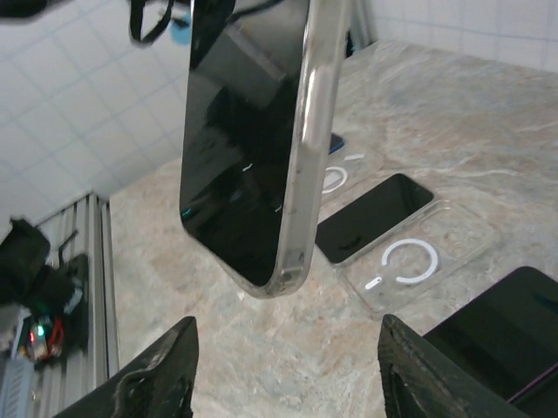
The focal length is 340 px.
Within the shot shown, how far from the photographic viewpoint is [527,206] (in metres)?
0.352

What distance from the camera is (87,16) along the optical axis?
591 millimetres

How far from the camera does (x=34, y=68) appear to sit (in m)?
0.594

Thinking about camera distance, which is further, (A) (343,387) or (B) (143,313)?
(B) (143,313)

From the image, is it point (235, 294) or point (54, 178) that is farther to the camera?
point (54, 178)

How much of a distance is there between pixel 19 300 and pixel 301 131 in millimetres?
503

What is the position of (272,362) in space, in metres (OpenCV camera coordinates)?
(-0.010, 0.150, 0.332)

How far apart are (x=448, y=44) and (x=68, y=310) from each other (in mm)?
785

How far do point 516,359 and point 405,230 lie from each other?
0.162m

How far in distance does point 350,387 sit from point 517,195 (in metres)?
0.268

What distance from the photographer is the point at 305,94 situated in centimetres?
8.0

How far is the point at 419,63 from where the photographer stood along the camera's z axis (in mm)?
642

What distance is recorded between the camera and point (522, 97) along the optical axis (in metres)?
0.472

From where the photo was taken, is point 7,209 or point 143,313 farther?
point 7,209

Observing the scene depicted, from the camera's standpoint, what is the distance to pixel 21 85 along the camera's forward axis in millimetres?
599

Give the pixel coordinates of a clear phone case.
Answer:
[320, 131]

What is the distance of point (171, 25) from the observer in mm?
653

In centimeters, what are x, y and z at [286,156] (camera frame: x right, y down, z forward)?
(0.1, -1.3, 8.5)
